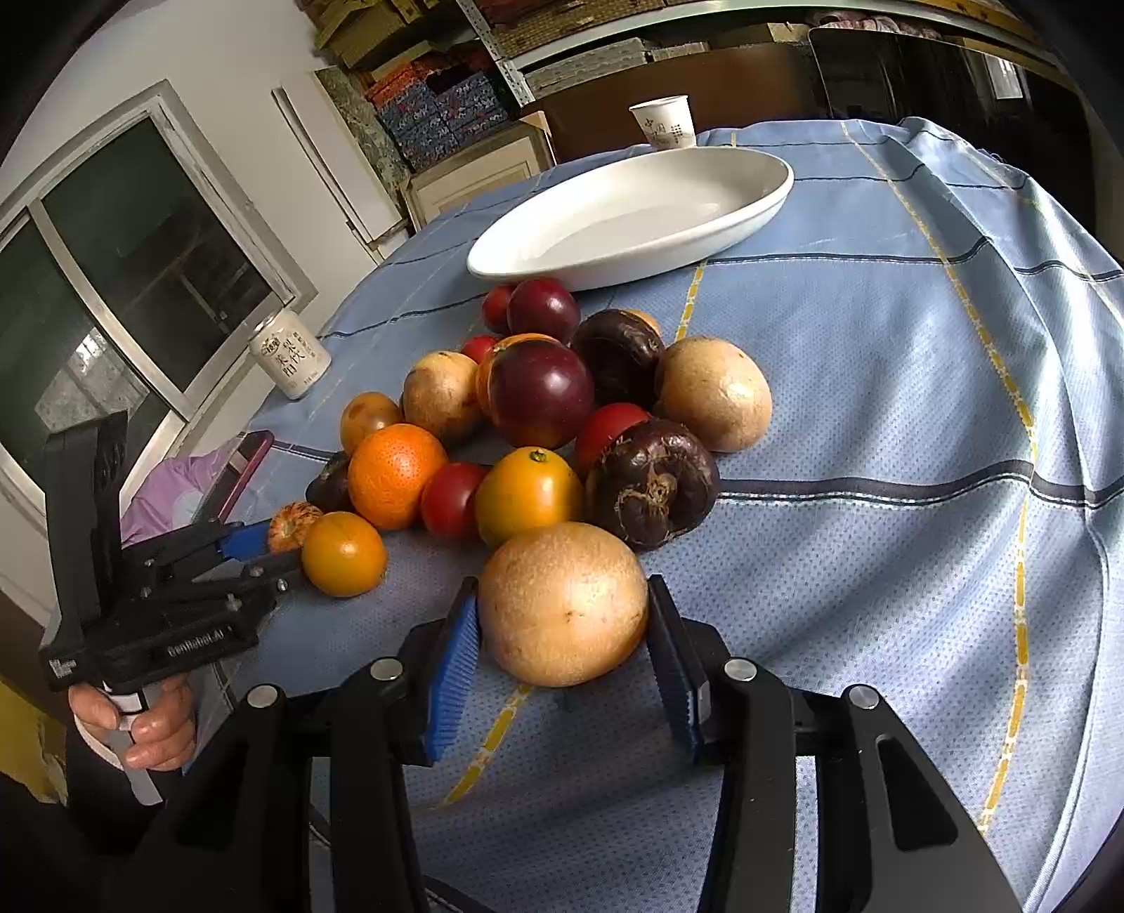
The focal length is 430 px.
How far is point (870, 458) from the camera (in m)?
0.120
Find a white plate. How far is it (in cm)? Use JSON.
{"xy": [650, 213], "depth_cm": 29.8}
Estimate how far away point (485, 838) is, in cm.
8.4
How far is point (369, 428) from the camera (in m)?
0.203
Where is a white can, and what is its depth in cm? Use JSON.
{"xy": [282, 343], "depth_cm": 34.8}
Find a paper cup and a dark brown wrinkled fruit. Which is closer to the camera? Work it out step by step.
Paper cup: pixel (665, 121), depth ≈ 36.0 cm
Dark brown wrinkled fruit: pixel (653, 483), depth ≈ 12.1 cm
Depths: 12.1 < 36.0
Closer to the camera: dark brown wrinkled fruit
